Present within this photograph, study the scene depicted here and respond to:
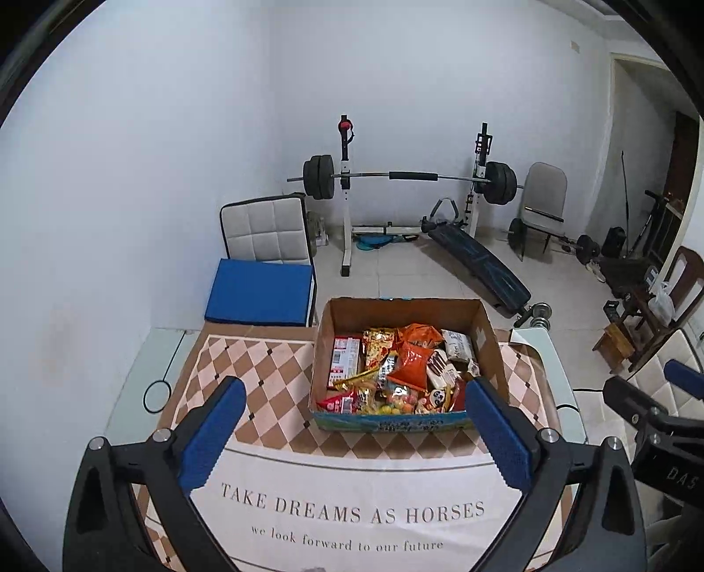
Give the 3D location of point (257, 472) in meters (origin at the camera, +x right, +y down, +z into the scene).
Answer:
(-0.184, 0.328, 0.406)

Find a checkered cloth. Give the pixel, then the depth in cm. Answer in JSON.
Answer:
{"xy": [264, 374], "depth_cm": 57.3}

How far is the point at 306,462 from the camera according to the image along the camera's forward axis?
1.399 ft

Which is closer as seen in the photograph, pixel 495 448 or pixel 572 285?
pixel 495 448

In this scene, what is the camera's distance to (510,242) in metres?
2.22

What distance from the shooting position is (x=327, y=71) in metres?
1.41

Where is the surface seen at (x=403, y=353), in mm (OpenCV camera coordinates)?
(92, 107, 505)

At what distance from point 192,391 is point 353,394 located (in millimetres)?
391

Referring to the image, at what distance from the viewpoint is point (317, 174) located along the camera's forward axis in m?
1.63

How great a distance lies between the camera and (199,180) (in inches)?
34.50

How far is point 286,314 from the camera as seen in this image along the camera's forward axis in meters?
1.04

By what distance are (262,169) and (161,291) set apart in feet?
3.63

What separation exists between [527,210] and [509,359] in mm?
1948

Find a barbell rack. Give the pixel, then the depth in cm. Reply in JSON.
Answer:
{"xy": [409, 176], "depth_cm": 171.0}

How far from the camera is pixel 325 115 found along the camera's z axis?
5.418 feet

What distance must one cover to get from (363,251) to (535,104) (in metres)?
1.98

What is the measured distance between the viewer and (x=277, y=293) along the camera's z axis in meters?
1.08

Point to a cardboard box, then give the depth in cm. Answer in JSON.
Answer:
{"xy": [491, 348], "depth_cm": 48.6}

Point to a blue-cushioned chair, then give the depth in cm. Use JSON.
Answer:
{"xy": [260, 286], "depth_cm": 108.8}

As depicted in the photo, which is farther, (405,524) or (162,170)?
(162,170)
